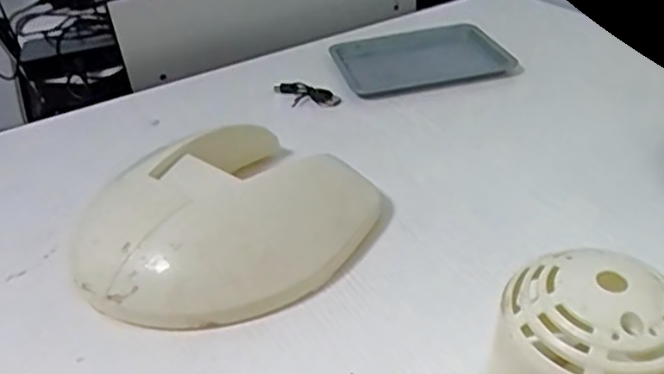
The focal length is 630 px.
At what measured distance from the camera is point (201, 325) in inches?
14.60

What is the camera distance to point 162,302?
372mm

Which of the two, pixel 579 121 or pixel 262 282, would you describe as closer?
pixel 262 282

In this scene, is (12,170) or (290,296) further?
(12,170)

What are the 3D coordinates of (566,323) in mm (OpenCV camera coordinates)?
(94, 55, 253)

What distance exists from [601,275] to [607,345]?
0.03 m

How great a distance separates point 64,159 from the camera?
0.72m

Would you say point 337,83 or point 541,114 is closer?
point 541,114

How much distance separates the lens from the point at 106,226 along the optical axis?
0.39m

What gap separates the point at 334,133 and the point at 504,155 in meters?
0.15

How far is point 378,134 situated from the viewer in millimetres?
555

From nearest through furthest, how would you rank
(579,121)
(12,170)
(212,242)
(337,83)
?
1. (212,242)
2. (579,121)
3. (337,83)
4. (12,170)

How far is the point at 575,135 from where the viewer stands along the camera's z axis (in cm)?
51.5

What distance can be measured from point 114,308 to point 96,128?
0.36m

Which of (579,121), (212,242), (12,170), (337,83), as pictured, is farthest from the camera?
(12,170)

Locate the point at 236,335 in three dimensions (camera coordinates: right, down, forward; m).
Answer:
(-0.057, 0.088, 0.375)

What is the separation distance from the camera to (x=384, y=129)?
56.1 centimetres

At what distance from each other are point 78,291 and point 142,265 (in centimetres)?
5.5

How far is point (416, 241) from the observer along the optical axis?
42.4cm

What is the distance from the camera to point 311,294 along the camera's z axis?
15.17 inches

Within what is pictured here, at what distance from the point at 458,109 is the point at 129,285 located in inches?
13.07

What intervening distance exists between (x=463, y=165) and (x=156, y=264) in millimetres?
252

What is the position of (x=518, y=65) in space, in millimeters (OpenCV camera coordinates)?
(184, -120, 622)
